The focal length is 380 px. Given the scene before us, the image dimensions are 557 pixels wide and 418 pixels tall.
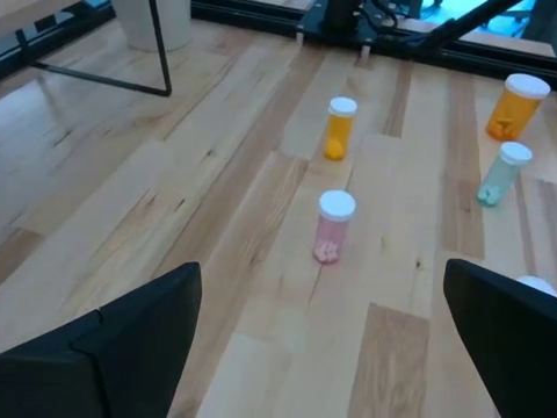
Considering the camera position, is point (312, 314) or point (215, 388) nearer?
point (215, 388)

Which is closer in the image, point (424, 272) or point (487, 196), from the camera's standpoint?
point (424, 272)

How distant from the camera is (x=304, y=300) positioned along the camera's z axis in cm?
28.4

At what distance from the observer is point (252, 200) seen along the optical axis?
0.35 m

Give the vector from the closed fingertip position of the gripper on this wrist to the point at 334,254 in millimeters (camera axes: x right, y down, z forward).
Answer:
(33, 17, 195)

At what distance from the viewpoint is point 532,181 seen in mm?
395

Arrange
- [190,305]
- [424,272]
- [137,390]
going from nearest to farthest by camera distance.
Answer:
[137,390], [190,305], [424,272]

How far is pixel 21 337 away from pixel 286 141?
295mm

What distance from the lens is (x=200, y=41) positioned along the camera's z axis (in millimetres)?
589

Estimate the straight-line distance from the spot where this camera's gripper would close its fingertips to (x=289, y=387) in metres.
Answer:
0.16

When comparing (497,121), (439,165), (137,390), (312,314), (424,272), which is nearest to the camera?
(137,390)

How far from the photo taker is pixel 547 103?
51.5 centimetres

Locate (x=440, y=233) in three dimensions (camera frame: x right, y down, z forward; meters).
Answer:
(0.147, 0.023, 0.337)

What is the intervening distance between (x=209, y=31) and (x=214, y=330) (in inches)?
20.36

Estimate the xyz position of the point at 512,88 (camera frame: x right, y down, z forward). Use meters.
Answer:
(0.260, -0.133, 0.409)

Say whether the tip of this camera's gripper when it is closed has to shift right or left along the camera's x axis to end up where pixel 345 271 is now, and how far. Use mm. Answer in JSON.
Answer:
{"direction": "right", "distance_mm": 41}

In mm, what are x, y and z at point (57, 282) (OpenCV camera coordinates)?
(-166, 55, 284)

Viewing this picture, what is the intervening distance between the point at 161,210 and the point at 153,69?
0.889 ft

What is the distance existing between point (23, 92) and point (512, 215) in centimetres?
56.7

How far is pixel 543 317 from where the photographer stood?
69mm

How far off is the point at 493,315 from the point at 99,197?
34.0cm

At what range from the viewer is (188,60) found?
1.774 feet

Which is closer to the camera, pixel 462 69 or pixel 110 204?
pixel 110 204

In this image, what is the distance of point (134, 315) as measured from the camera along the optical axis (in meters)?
0.07

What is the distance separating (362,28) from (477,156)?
0.30m

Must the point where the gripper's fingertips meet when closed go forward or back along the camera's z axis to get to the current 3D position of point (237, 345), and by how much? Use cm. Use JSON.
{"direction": "forward", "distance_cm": 14.8}

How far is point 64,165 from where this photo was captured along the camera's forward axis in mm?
375
